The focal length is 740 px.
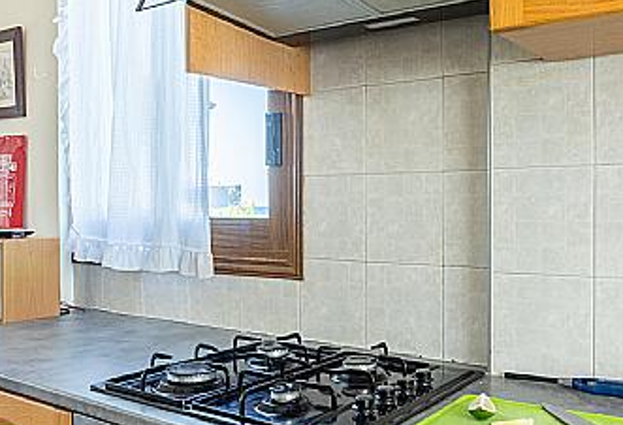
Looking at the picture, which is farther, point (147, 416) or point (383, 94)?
point (383, 94)

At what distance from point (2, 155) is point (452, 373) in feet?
6.24

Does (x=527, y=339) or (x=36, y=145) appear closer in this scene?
(x=527, y=339)

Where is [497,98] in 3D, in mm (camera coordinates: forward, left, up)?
(1452, -374, 228)

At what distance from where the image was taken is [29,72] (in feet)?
8.61

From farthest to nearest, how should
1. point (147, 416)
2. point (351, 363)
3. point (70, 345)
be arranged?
point (70, 345) > point (351, 363) > point (147, 416)

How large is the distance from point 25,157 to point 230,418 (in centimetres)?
173

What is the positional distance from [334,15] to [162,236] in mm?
806

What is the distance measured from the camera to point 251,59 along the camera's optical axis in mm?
1783

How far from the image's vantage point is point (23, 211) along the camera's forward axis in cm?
265

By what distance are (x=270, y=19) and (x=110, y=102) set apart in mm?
711

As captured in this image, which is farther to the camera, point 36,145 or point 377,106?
point 36,145

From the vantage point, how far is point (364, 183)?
1.77 m

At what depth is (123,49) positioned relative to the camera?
2126 millimetres

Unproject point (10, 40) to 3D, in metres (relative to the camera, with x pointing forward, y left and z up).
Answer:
(2.68, 1.05, 0.61)

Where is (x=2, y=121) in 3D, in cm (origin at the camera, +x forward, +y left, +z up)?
(275, 110, 33)

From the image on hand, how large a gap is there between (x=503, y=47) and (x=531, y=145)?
0.67 feet

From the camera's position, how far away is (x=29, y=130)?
264 centimetres

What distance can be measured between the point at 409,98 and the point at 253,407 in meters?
0.78

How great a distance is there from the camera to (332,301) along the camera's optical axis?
183 centimetres

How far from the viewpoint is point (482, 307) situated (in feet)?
5.13

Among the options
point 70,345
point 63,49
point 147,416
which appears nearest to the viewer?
point 147,416

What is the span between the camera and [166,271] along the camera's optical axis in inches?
82.0
